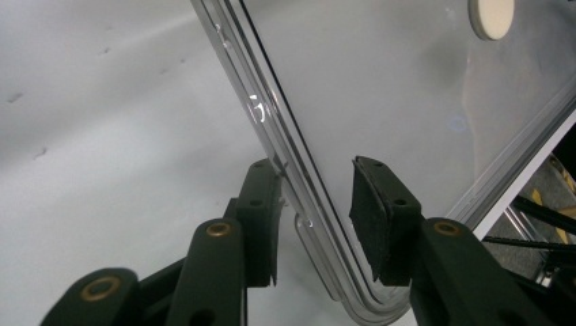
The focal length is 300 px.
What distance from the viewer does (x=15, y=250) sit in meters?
0.097

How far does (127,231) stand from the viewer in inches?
4.27

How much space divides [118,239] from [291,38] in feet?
0.397

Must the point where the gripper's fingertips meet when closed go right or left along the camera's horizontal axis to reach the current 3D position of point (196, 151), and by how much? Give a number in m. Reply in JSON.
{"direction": "left", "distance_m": 0.048}

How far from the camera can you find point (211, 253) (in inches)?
2.46

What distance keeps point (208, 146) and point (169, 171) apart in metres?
0.019

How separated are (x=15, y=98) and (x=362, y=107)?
151 millimetres

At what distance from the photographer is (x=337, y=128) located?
152 millimetres

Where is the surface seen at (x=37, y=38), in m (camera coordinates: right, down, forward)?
(-0.097, -0.048, 0.113)

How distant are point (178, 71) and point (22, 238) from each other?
83 mm

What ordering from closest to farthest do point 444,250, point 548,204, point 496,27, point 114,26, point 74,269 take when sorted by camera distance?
point 444,250 → point 74,269 → point 114,26 → point 496,27 → point 548,204

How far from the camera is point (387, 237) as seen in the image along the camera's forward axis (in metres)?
0.078

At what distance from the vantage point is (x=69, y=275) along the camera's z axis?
100 millimetres

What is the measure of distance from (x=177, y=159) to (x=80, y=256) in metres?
0.047

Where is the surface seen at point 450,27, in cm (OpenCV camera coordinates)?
(11.3, -9.4, 20.4)

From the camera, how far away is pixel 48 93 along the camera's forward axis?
11.0 centimetres

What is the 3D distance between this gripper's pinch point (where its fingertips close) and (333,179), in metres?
0.047

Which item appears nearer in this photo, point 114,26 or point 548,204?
point 114,26

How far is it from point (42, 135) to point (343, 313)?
13.6 centimetres

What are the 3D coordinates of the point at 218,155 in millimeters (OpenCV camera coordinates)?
(-30, -3, 126)

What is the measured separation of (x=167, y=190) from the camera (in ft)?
0.381

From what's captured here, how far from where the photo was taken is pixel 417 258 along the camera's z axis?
0.076 m

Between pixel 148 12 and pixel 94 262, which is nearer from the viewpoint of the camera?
pixel 94 262

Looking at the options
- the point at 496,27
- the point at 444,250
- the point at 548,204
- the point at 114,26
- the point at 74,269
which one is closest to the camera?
the point at 444,250

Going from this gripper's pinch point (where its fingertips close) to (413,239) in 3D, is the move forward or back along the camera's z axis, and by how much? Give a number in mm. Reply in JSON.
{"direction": "back", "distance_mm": 36}

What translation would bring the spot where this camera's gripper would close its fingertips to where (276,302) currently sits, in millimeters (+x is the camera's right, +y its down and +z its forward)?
(-15, 50, 7)

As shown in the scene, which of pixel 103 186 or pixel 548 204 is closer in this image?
pixel 103 186
